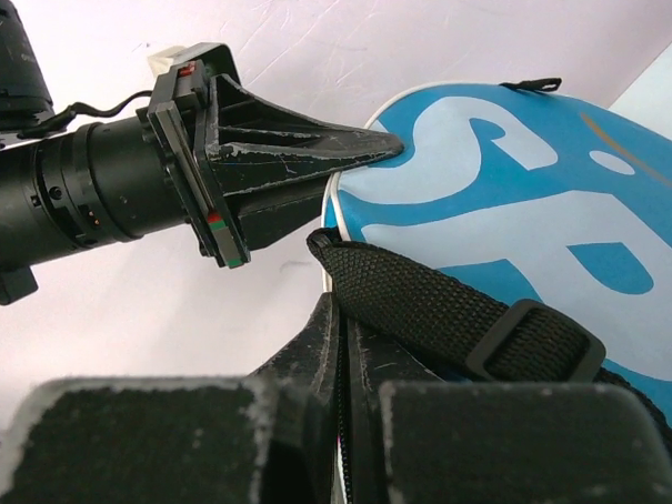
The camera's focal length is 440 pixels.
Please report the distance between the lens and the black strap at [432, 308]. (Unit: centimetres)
approximately 10.5 centimetres
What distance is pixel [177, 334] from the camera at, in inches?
approximately 20.4 inches
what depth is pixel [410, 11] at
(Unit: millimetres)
approximately 385 millimetres
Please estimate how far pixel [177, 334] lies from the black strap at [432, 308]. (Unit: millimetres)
approximately 472 millimetres
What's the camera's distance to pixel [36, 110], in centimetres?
approximately 20.8 centimetres
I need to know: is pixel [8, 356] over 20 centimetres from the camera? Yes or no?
yes
